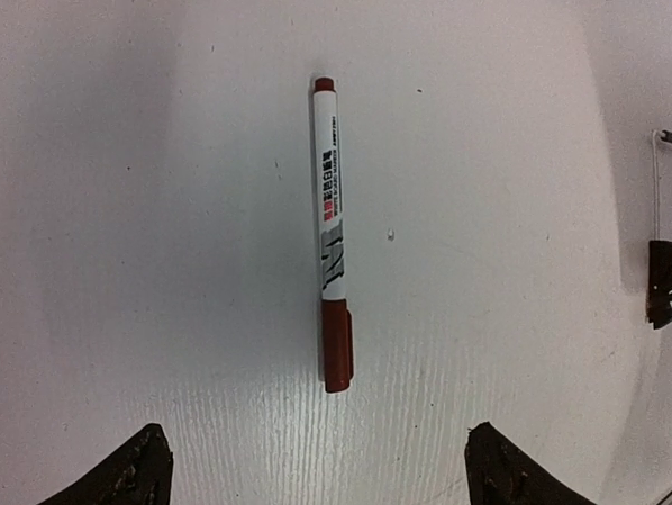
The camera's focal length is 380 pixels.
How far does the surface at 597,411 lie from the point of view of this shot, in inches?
9.3 inches.
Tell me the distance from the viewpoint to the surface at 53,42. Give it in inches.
5.3 inches.
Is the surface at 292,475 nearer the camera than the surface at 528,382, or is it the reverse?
The surface at 292,475.
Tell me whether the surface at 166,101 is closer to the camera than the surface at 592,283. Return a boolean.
True
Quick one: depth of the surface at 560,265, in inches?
8.6 inches.
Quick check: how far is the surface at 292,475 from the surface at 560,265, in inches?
7.9 inches.
